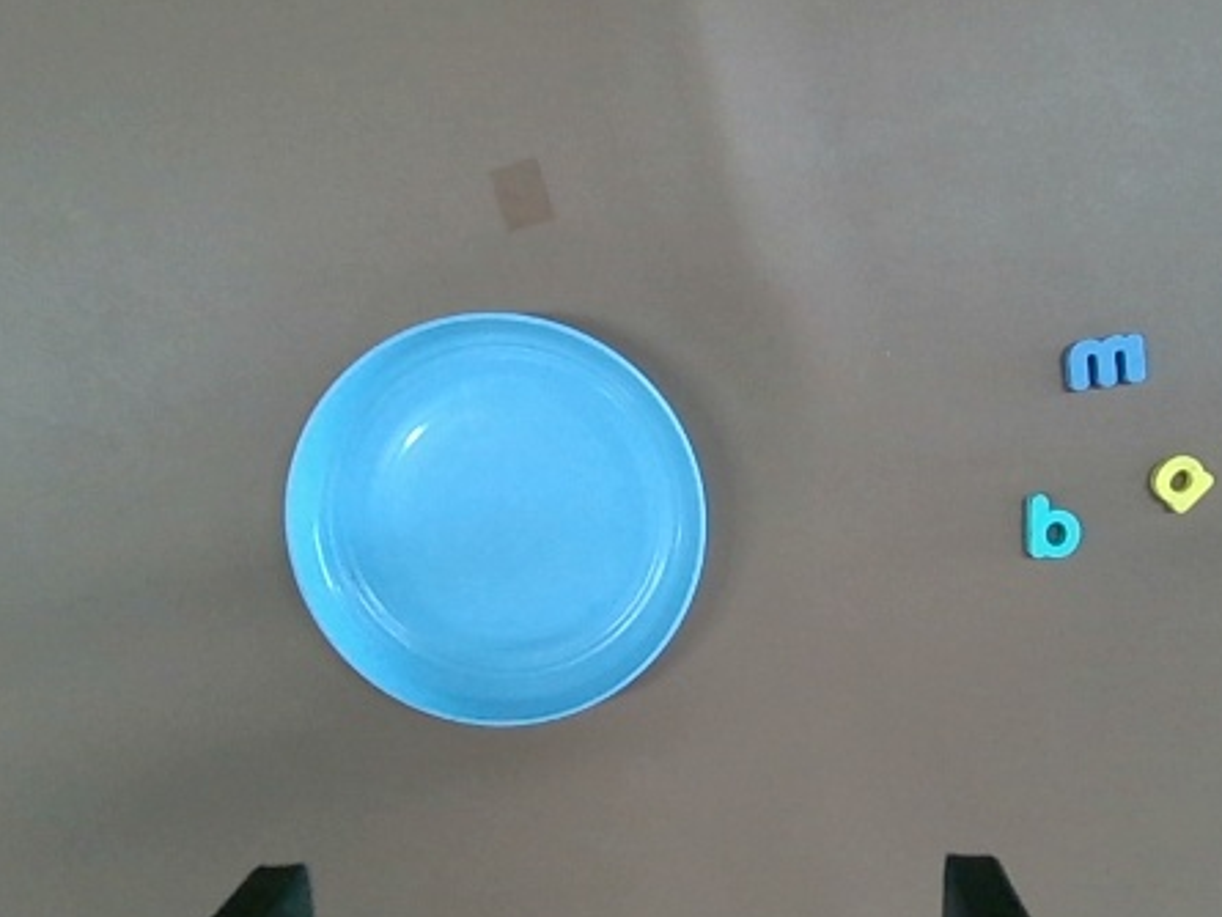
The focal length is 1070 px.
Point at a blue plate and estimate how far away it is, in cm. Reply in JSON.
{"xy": [492, 506], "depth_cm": 51.8}
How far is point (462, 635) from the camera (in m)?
0.53
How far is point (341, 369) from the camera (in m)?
0.51
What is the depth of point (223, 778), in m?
0.54
